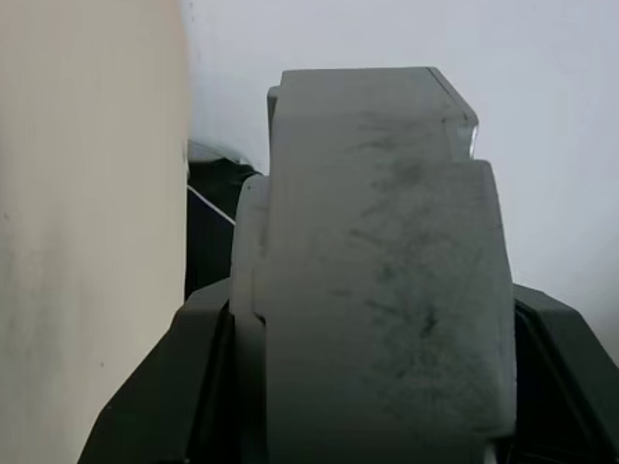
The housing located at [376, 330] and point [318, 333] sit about 0.7 cm from each other.
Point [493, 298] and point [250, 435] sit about 3.7 cm from each other.
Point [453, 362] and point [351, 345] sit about 1.2 cm from each other.
